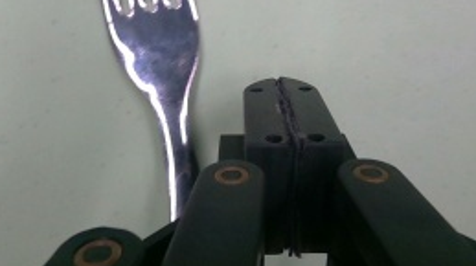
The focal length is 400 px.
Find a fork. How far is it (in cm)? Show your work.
Location: (151, 13)
Endpoints: (124, 65), (197, 48)
Size in the image = √((197 − 124)² + (65 − 48)²) = 75 px
True size ≈ 2.1 cm
Distance = focal length × true size ÷ size in the image = 400 × 2.1 ÷ 75 = 11.2 cm
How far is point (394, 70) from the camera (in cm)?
12.3
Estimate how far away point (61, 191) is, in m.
0.105
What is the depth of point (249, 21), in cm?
11.5
